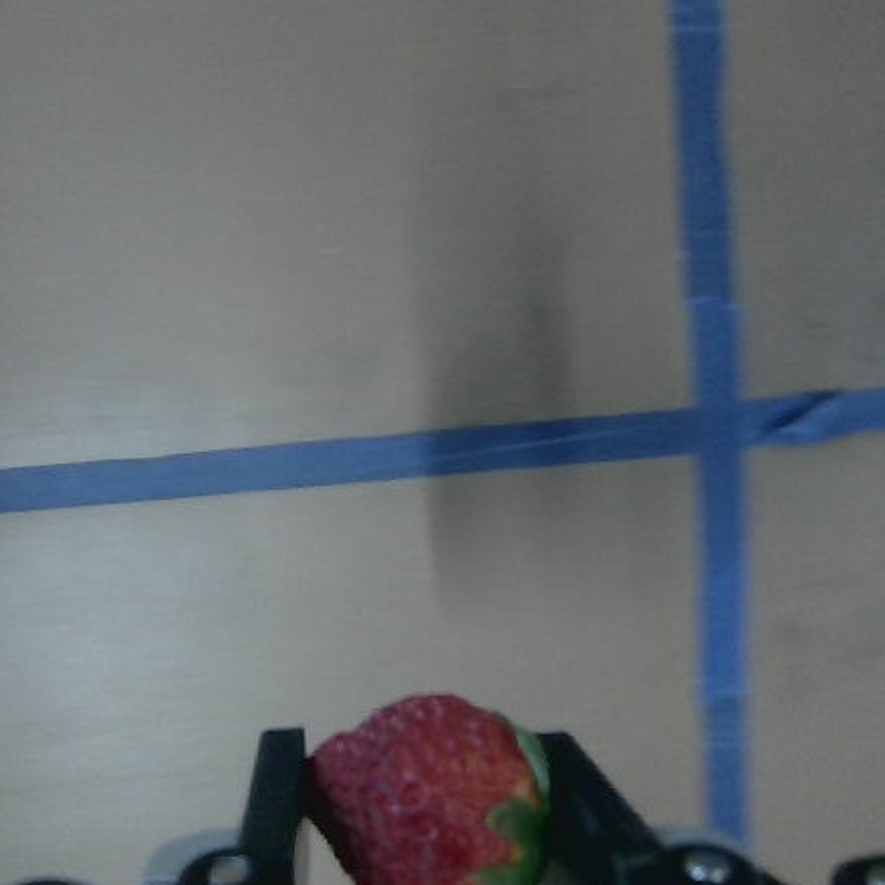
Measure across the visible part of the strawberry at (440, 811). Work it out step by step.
True span ≈ 3.3 cm
Edge pixels: (313, 811), (545, 811)
Apparent span = 545 − 313 = 232 px
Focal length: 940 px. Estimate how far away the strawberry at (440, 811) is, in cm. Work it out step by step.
Distance from the camera = focal length × true span ÷ apparent span = 940 × 3.3 ÷ 232 = 13.4 cm
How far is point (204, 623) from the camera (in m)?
0.21
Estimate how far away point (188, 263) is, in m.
0.19
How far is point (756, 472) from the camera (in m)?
0.19
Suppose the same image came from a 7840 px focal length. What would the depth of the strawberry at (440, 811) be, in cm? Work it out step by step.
Distance from the camera = focal length × true span ÷ apparent span = 7840 × 3.3 ÷ 232 = 111.5 cm
